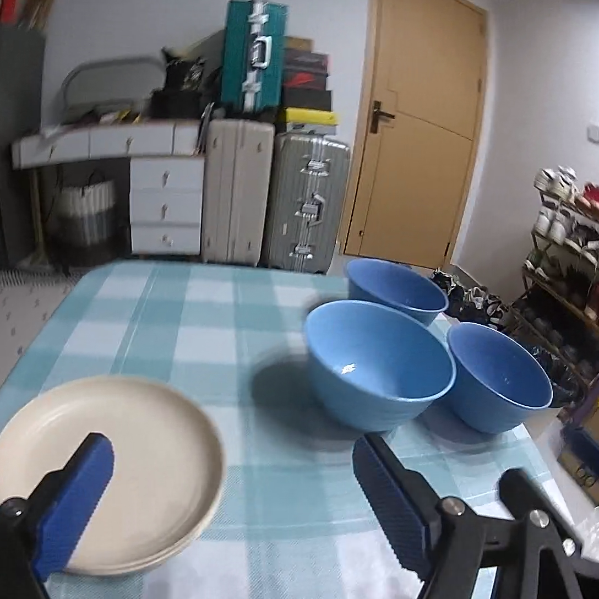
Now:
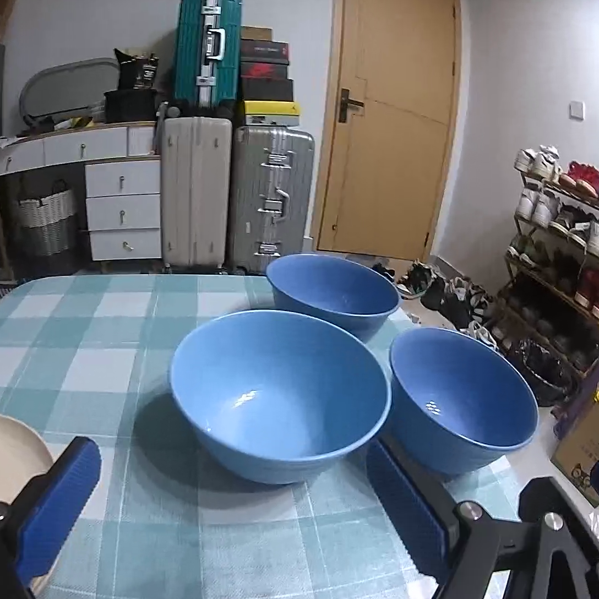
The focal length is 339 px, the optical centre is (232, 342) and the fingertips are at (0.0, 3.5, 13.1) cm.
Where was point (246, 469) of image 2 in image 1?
[364, 415]
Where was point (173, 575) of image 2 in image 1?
[305, 503]
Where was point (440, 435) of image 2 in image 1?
[488, 397]
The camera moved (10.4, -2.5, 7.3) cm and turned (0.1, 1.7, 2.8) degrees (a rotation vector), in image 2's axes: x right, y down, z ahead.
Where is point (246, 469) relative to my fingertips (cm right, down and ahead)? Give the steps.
Match in image 1: (364, 415)
Lens distortion: too large to triangulate
Depth ≈ 21.0 cm
Right of the camera ≈ 0.9 cm
Down from the camera ≈ 8.2 cm
From the fingertips = (right, down, depth) - fingertips = (0.9, 8.2, 21.0) - (0.0, 3.5, 13.1) = (0.9, 4.7, 7.9) cm
Would the fingertips close on that exact spot? no
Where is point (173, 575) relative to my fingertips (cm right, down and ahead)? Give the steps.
Match in image 1: (305, 503)
Lens distortion: too large to triangulate
Depth ≈ 19.3 cm
Right of the camera ≈ -4.1 cm
Down from the camera ≈ 16.2 cm
From the fingertips = (right, down, depth) - fingertips = (-4.1, 16.2, 19.3) - (0.0, 3.5, 13.1) = (-4.1, 12.7, 6.2) cm
Would the fingertips close on that exact spot? no
